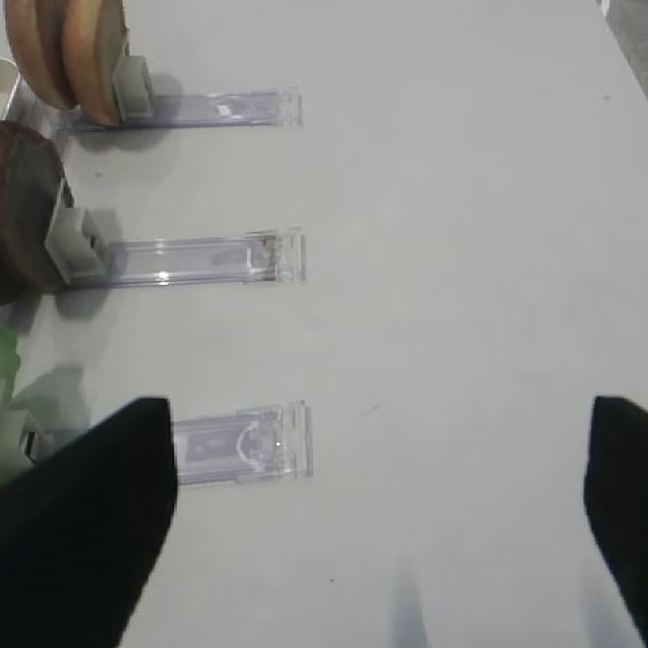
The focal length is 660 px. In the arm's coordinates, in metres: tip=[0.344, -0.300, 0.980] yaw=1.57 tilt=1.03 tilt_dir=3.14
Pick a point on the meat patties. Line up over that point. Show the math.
Meat patties: pixel (10, 204)
Spot straight below the gripper: (375, 639)
Error right in the image ≈ -0.160 m
Error up in the image ≈ 0.155 m
Image right, in the arm's axes = (cos(yaw), sin(yaw)) = (cos(1.57), sin(1.57)) = (0.001, 1.000)
Image up, in the arm's axes = (-sin(yaw), cos(yaw)) = (-1.000, 0.001)
Move = error right · image right + error up · image up = -0.160 · (0.001, 1.000) + 0.155 · (-1.000, 0.001) = (-0.155, -0.160) m
New position = tip + move = (0.344, -0.300) + (-0.155, -0.160) = (0.189, -0.460) m
Length of the move = √((-0.155)² + (-0.160)²) = 0.223 m
Already lined up (within 0.02 m)? 0.223 ≥ 0.02, so no
